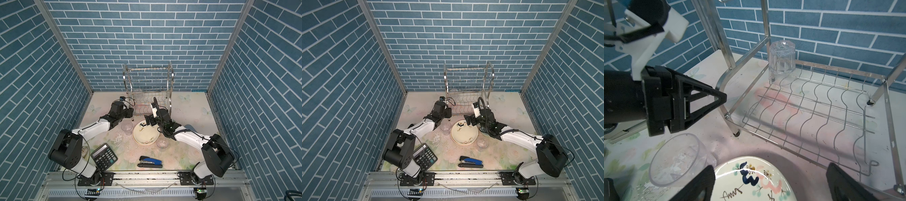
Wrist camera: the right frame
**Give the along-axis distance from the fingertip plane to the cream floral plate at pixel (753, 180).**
The cream floral plate at pixel (753, 180) is 7.3 centimeters ahead.

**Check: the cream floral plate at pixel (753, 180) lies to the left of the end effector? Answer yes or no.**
Yes.

